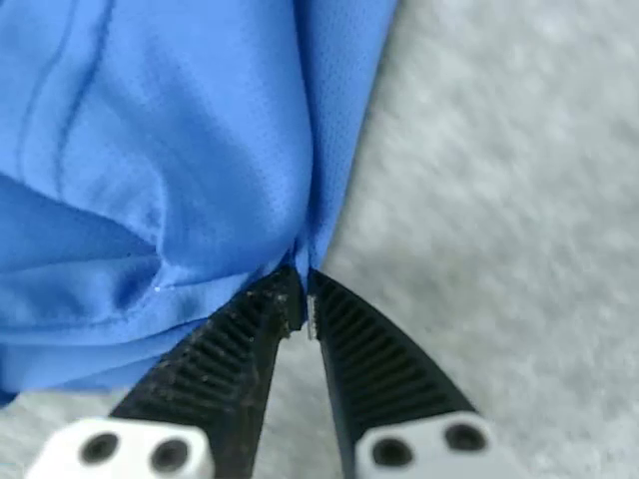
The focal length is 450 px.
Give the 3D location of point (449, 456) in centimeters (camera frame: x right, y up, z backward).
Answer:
(2.1, -3.5, -7.2)

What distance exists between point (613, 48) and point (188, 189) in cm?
11.4

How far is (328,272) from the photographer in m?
0.141

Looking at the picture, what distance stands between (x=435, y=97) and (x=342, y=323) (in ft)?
0.205

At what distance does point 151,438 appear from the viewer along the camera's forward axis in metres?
0.076

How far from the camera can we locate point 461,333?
15.1 cm

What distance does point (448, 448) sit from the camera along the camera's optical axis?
7.4 cm

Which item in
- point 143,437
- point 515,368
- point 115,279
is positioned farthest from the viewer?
point 515,368

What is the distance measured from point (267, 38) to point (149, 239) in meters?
0.067

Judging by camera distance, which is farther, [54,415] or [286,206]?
[54,415]

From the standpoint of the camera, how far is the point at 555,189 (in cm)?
12.8

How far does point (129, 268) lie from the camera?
0.448ft

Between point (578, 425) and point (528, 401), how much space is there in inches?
0.99

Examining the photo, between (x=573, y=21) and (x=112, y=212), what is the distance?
13.0 cm

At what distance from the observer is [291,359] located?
0.515ft

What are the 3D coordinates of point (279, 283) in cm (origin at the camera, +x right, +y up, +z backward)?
(-1.0, -1.4, -12.4)

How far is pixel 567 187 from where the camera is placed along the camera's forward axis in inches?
5.03

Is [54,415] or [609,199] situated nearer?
[609,199]

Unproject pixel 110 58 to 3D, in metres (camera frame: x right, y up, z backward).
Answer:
(-0.051, 0.043, -0.113)

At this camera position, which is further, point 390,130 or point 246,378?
point 390,130

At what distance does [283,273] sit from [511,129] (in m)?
0.073

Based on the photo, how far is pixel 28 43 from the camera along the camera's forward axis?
0.370ft

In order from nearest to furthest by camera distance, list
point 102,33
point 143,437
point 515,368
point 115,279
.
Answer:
1. point 143,437
2. point 102,33
3. point 115,279
4. point 515,368
